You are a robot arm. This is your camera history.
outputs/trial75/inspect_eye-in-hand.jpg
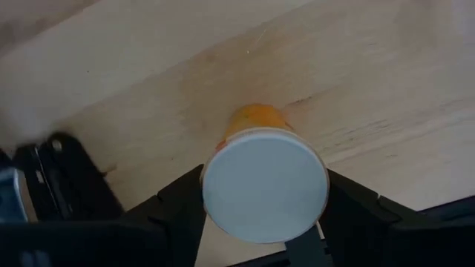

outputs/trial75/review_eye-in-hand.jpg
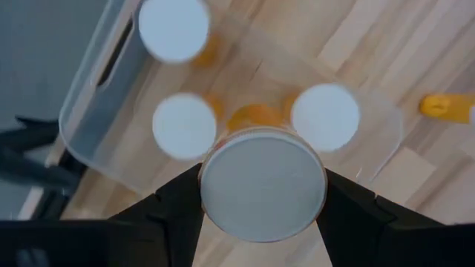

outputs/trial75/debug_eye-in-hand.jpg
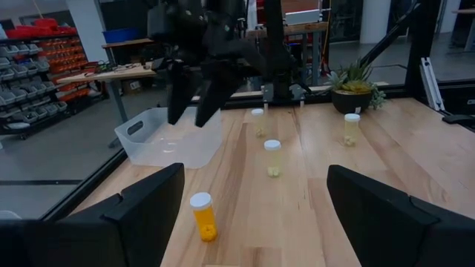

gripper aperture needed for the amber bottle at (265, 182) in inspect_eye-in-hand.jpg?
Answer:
roughly 40 mm
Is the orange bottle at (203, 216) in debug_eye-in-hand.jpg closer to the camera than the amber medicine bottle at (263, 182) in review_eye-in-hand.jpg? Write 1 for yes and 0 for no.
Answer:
0
